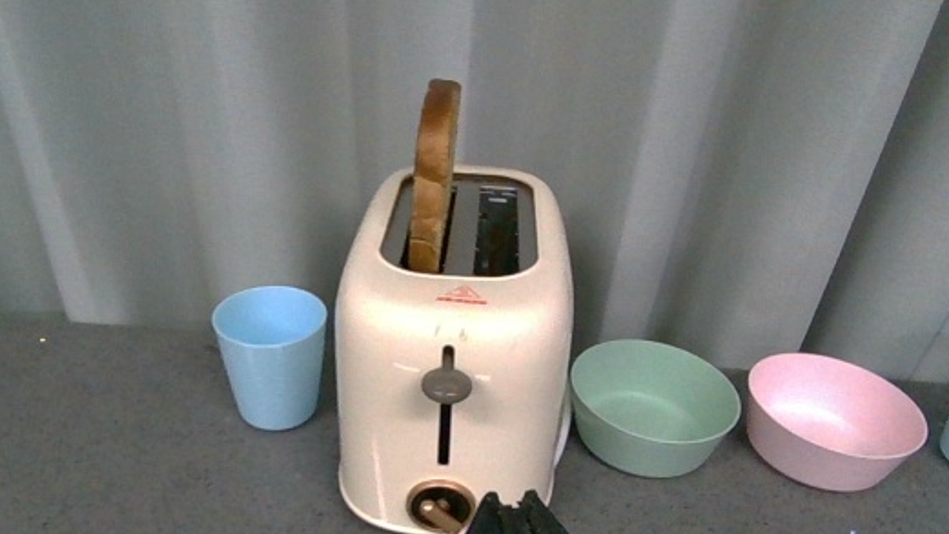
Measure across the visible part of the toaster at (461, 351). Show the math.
Physical size ≈ 12.2 cm
Opposite edges: (336, 351), (569, 351)
Apparent size = 569 − 336 = 233 px
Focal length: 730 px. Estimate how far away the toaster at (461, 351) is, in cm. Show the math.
Distance = focal length × physical size / apparent size = 730 × 12.2 / 233 = 38.2 cm
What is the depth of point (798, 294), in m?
0.56
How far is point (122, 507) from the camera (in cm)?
46.3
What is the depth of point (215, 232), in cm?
58.0
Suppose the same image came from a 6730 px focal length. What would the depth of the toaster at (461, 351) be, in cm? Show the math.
Distance = focal length × physical size / apparent size = 6730 × 12.2 / 233 = 352.4 cm
